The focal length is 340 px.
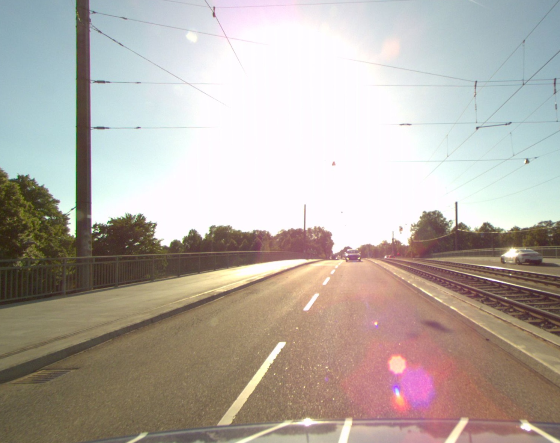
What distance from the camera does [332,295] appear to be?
37.3 feet

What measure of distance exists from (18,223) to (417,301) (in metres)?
38.6

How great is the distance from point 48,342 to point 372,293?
8.64 metres

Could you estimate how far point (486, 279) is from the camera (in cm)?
1262

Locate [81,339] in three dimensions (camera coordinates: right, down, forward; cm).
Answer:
(-346, 216, 690)

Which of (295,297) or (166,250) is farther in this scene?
(166,250)

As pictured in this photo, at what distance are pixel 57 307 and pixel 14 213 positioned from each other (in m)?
31.1

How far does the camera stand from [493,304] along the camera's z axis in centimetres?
739

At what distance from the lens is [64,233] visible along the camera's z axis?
58708mm

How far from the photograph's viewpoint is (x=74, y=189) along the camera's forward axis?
13.6 meters

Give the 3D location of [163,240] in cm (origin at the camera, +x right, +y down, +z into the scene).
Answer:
(-1691, 315, 5707)

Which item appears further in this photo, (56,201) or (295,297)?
(56,201)

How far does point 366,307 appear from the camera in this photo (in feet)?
29.4

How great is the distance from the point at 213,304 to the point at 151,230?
44977 mm

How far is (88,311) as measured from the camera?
9.72 meters

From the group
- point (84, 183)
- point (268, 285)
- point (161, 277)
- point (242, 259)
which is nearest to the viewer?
point (84, 183)

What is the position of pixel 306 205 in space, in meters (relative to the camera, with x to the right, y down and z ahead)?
(6.14, -3.20, 70.93)

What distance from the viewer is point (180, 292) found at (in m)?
13.0

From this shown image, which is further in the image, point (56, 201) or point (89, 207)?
point (56, 201)

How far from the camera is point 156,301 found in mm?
11132

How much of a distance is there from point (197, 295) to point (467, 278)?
10810mm

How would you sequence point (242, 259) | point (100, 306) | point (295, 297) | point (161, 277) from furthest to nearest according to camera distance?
point (242, 259) > point (161, 277) > point (295, 297) > point (100, 306)

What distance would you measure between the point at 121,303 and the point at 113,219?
46031mm
